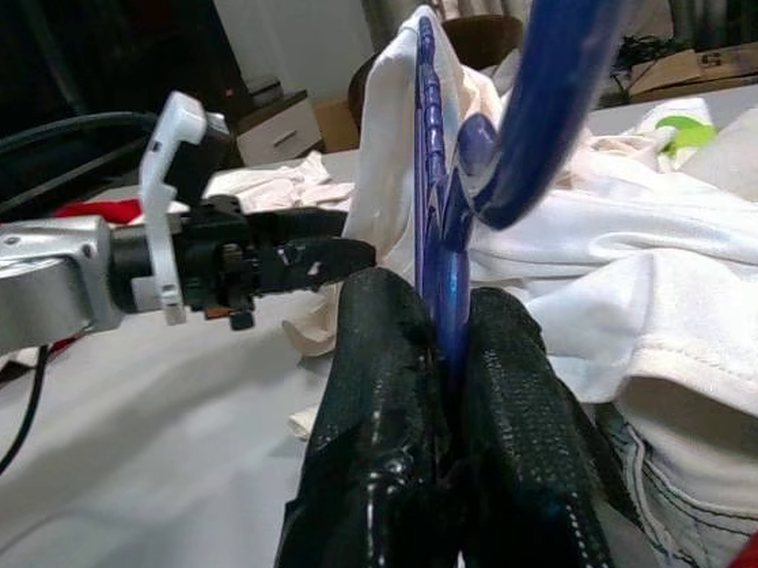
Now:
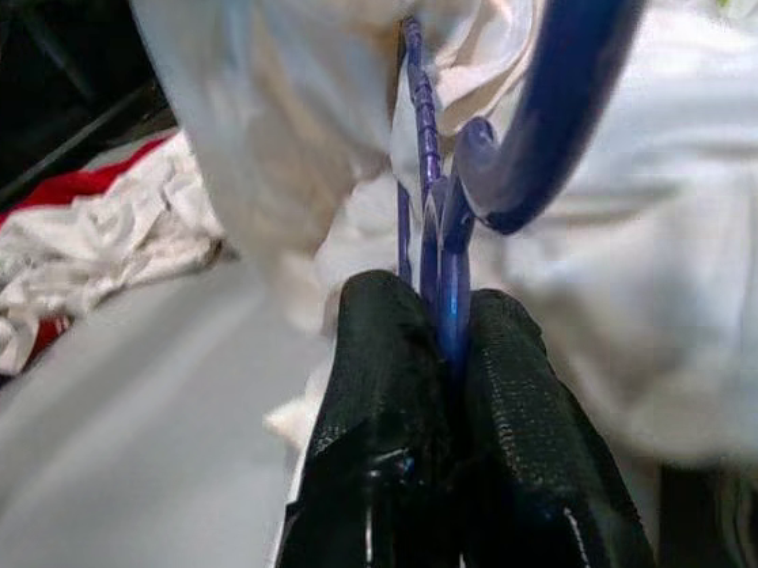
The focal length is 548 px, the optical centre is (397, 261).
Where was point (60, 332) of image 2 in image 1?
[80, 335]
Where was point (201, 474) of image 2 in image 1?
[229, 454]
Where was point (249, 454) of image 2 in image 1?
[273, 441]
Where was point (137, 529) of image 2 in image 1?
[169, 492]
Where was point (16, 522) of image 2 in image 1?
[43, 485]
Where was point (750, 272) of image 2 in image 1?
[655, 288]
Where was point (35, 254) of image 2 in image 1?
hidden
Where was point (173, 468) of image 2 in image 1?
[201, 449]
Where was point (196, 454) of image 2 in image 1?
[223, 439]
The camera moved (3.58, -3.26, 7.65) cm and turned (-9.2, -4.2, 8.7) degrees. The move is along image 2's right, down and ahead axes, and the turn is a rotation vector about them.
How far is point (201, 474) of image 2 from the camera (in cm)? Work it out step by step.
Same point in image 1: (229, 454)
Lens distortion: small
Corrected for the turn = (229, 454) rotated by (9.2, 4.2, -8.7) degrees = (301, 376)
Parallax in x = 301 - 201 = 100 px
Pixels from centre = 301 - 397 = -96 px
Depth = (focal length × move right - pixels from centre × move ahead) / parallax = (548 × 3.58 - (-96) × 7.65) / 100 = (1961.84 - (-734.4)) / 100 = 2696.24 / 100 = 27.0 cm
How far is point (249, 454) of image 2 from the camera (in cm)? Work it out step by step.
Same point in image 1: (273, 441)
Lens distortion: small
Corrected for the turn = (273, 441) rotated by (9.2, 4.2, -8.7) degrees = (339, 359)
Parallax in y = 359 - 454 = -95 px
Pixels from centre = 359 - 261 = 98 px
Depth = (focal length × move down - pixels from centre × move ahead) / parallax = (548 × (-3.26) - 98 × 7.65) / (-95) = (-1786.48 - 749.7) / (-95) = -2536.18 / (-95) = 26.7 cm
